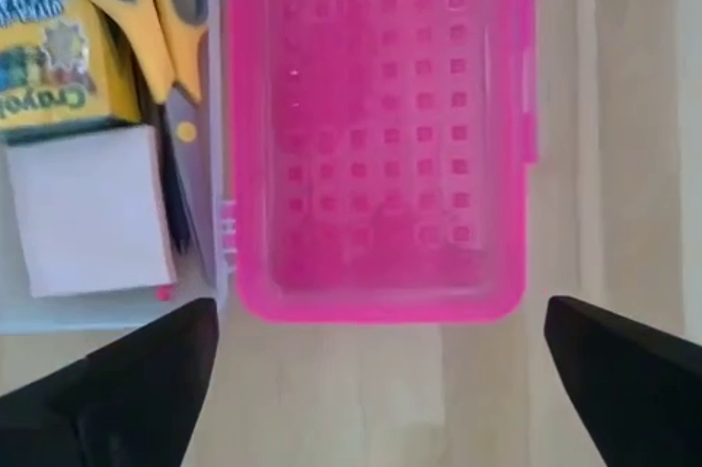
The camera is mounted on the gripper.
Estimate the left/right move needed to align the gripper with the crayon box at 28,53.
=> Left: 5.6 in.
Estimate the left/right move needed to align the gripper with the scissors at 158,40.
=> Left: 3.6 in.
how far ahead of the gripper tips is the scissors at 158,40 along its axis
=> 5.5 in.
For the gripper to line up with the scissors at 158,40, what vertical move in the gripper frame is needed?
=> Up: 2.8 in.
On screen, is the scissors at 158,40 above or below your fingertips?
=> Above.
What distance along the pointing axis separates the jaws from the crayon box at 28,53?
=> 4.9 in.
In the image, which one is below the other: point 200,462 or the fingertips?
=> Point 200,462.
